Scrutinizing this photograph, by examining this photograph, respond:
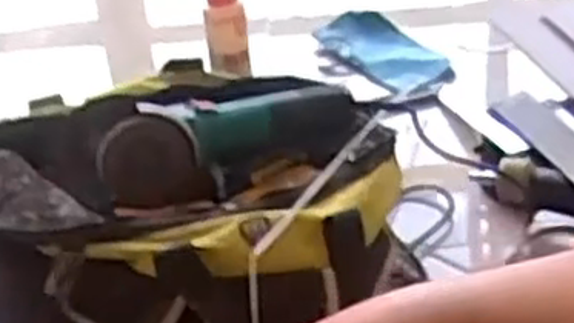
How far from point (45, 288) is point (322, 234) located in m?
0.281

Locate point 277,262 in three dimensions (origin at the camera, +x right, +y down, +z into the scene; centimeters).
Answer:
(-0.9, 10.1, 104.2)

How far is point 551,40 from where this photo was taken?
1625 mm

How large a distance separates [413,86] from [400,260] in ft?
1.422

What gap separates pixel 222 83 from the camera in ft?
4.145

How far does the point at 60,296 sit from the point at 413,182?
1.516ft

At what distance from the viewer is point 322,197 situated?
43.80 inches

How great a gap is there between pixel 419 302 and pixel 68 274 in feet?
2.255

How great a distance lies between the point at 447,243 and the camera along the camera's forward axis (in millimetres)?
1248

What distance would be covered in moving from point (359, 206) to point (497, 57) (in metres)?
0.641

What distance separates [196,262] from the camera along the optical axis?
1026 millimetres

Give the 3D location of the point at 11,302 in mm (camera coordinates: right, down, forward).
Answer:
(-284, 146, 1092)

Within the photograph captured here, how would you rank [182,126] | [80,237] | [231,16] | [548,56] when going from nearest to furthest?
[80,237]
[182,126]
[231,16]
[548,56]

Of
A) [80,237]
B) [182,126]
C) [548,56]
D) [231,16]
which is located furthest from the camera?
[548,56]

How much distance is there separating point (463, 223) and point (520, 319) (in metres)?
0.880

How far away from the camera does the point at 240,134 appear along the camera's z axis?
120.2 centimetres

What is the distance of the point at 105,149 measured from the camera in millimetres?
1090

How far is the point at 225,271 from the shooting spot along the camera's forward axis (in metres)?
1.033

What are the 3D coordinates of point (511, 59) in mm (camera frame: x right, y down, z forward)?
(350, -160, 1598)

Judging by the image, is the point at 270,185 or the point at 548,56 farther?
the point at 548,56

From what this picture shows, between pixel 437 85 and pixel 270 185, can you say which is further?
pixel 437 85

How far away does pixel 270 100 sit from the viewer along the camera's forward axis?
1.205 metres

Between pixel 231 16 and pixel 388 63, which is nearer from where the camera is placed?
pixel 231 16
